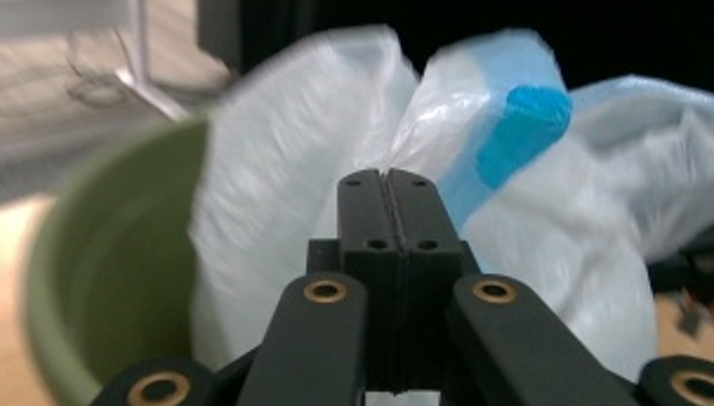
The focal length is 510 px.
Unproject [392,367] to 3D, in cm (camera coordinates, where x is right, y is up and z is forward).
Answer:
(0.6, -2.9, 9.0)

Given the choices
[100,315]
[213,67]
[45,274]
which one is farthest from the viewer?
[213,67]

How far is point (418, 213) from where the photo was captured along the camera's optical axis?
0.098 metres

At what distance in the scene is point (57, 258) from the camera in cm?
16.6

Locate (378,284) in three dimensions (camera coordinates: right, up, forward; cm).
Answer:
(0.4, -1.4, 8.6)

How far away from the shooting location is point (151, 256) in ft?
0.789

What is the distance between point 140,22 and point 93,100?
344 mm

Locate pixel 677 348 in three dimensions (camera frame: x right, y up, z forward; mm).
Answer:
(296, -134, 466)

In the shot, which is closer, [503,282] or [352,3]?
[503,282]

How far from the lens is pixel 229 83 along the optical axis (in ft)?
7.486

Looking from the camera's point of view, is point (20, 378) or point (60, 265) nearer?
point (60, 265)

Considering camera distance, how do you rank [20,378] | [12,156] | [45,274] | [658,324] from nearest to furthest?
[45,274], [20,378], [658,324], [12,156]

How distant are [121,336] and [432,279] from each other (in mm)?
183

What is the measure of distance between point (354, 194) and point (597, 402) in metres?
0.063

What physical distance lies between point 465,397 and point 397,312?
1.8 centimetres

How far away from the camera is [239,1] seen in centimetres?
176.0

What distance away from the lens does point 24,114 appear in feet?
5.848

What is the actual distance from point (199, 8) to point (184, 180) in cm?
209.2

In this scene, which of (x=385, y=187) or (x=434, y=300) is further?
(x=385, y=187)

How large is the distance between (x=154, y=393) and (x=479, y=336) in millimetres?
41

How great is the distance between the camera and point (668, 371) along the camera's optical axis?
6.0 centimetres

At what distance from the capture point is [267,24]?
1802 millimetres

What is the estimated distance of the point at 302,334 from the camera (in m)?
0.066
